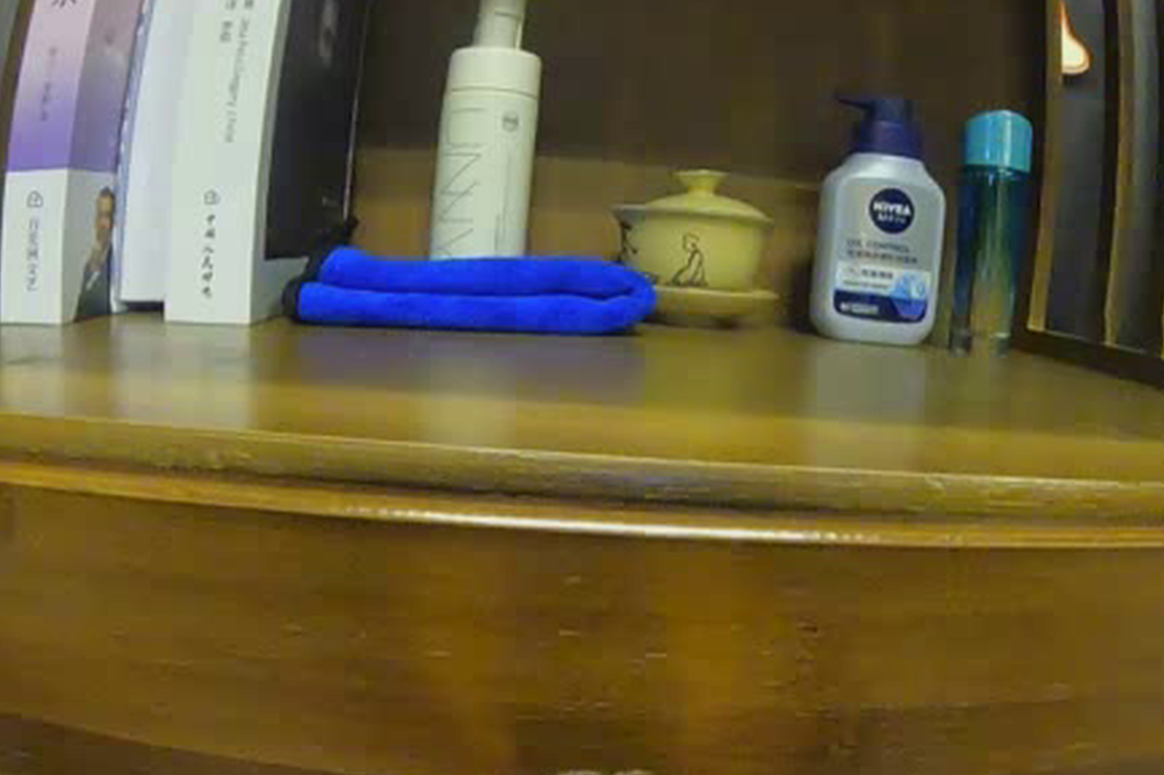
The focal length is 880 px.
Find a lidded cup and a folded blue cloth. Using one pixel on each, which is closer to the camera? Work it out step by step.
Lidded cup: pixel (697, 235), depth ≈ 37.8 cm
Folded blue cloth: pixel (474, 291), depth ≈ 31.7 cm
Compare the depths: 31.7 < 37.8
Closer: folded blue cloth
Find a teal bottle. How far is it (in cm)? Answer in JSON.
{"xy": [993, 222], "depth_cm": 39.0}
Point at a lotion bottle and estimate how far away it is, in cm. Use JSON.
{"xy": [880, 227], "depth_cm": 38.5}
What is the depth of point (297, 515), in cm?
13.8
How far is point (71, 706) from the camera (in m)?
0.141
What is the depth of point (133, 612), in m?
0.138
